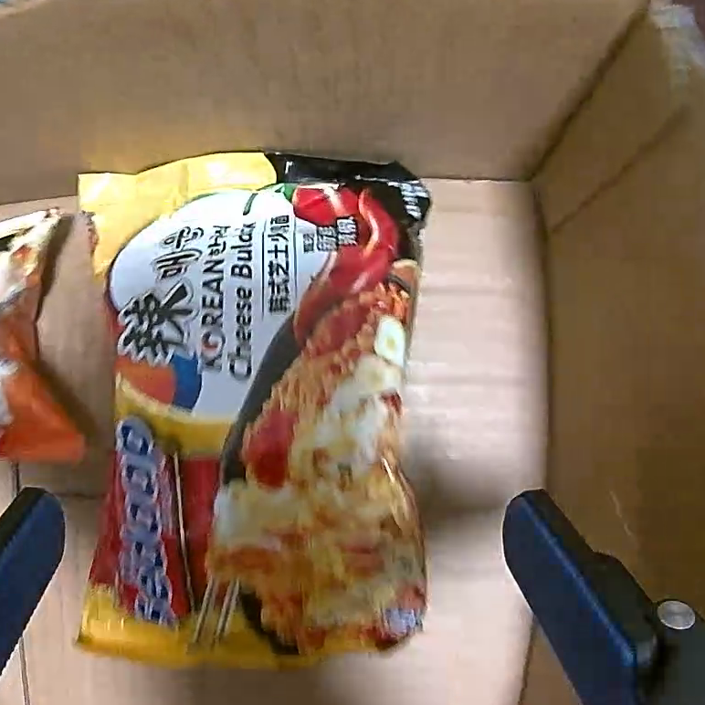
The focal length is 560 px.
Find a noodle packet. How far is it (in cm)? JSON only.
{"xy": [257, 526], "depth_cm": 17.0}
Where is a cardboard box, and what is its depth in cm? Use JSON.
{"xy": [587, 353], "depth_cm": 16.8}
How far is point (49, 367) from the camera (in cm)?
21.7
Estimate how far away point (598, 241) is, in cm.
15.6
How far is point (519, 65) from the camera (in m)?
0.128
